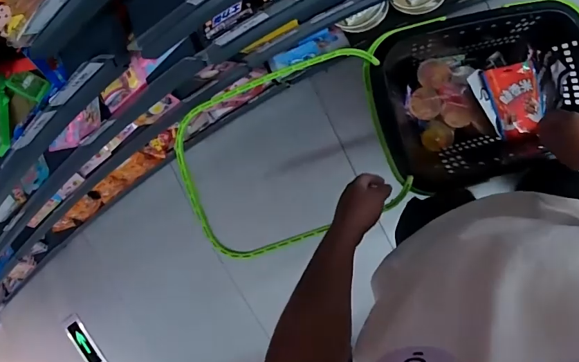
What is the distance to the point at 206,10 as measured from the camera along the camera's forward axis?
1.779ft

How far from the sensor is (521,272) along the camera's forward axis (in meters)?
0.29

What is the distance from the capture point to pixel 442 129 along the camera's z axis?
3.590ft

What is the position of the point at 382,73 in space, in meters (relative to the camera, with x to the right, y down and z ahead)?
(0.183, -0.226, 0.860)

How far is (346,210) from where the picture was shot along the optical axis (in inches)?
23.19

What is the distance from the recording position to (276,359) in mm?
409

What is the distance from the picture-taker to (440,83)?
3.443ft

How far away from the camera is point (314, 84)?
1264 mm

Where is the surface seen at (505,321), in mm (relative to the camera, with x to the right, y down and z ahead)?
(145, 97, 253)

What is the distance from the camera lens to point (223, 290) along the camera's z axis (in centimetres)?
151.4

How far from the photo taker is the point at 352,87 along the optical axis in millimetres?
1289

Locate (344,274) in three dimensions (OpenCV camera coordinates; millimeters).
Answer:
(66, 115, 517)
